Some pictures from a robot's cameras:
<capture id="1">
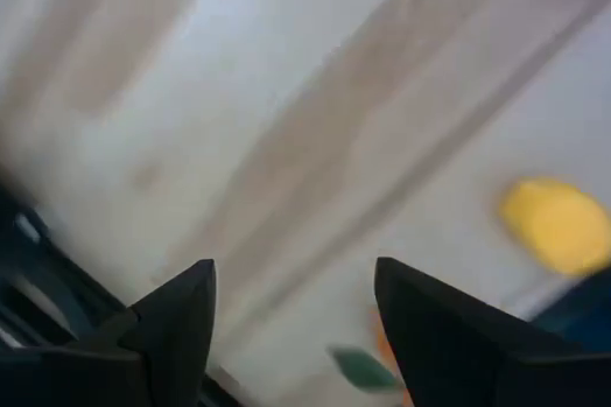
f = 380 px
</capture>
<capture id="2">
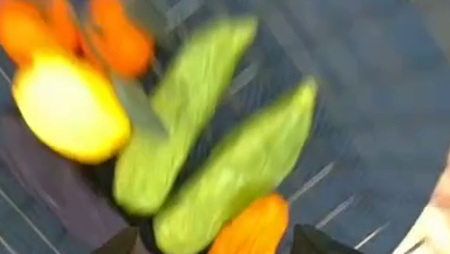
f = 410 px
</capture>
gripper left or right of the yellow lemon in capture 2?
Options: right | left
right
